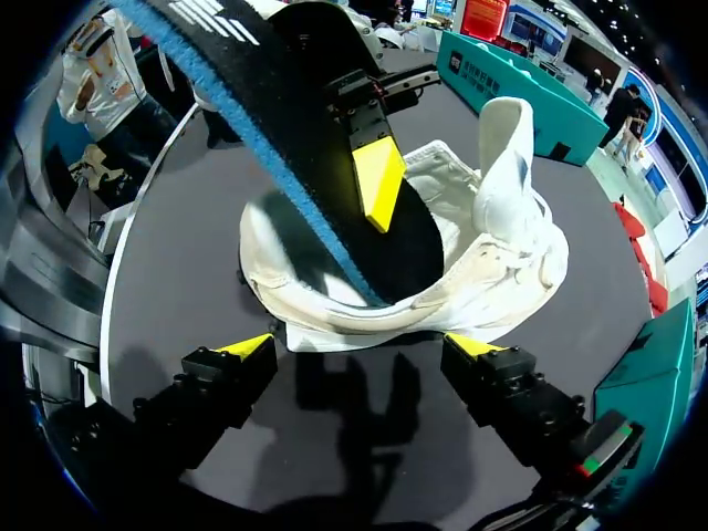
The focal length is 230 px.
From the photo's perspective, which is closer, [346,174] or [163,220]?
[346,174]

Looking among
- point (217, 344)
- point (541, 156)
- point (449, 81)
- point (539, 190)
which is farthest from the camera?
point (449, 81)

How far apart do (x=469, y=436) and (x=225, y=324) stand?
24.2 centimetres

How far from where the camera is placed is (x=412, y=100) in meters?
0.136

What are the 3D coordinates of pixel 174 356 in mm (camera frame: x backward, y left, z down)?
(-162, 183, 102)

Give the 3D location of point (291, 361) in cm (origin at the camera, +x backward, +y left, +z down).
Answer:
(-17.2, 5.5, 8.8)

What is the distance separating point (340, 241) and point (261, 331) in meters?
0.148

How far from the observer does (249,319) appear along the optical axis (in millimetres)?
186

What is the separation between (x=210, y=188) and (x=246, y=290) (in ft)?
0.529

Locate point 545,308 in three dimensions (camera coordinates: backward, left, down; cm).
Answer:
(-19.4, -20.7, 6.0)

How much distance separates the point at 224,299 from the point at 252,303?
1.26 inches

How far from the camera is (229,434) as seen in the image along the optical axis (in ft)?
0.444

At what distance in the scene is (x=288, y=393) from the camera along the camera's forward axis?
0.160 metres

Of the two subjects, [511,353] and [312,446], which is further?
[312,446]

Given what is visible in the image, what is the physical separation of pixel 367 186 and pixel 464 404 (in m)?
0.189

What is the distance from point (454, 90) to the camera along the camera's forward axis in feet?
1.379

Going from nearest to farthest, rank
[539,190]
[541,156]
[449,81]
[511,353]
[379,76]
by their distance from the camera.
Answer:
[511,353] < [379,76] < [539,190] < [541,156] < [449,81]

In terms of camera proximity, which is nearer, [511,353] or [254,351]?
[511,353]

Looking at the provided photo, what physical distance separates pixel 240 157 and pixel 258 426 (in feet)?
1.064

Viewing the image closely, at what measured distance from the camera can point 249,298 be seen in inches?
7.68

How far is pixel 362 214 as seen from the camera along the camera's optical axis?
0.322ft

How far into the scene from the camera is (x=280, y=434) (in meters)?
0.142

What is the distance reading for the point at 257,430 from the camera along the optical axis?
0.141 m
